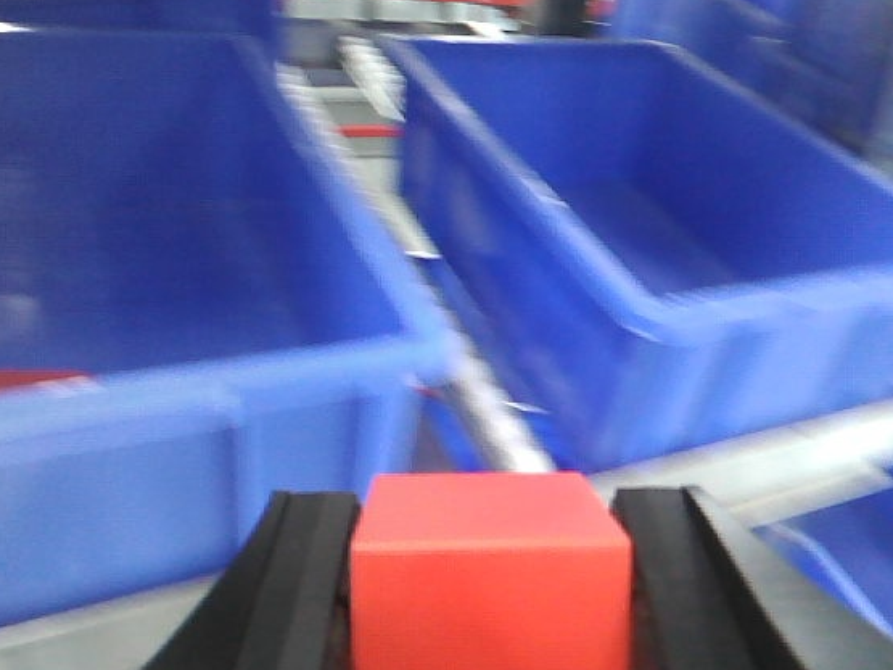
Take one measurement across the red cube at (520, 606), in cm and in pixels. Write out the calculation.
Real size ≈ 3.3 cm
Endpoints: (353, 606), (628, 606)
Size in the image = 628 - 353 = 275 px
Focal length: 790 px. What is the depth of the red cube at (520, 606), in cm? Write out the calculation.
Distance = focal length · real size / size in the image = 790 · 3.3 / 275 = 9.5 cm
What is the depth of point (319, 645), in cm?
8.5
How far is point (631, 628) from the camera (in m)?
0.097
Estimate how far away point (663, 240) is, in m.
0.923
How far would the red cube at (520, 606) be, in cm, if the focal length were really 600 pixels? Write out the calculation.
Distance = focal length · real size / size in the image = 600 · 3.3 / 275 = 7.2 cm
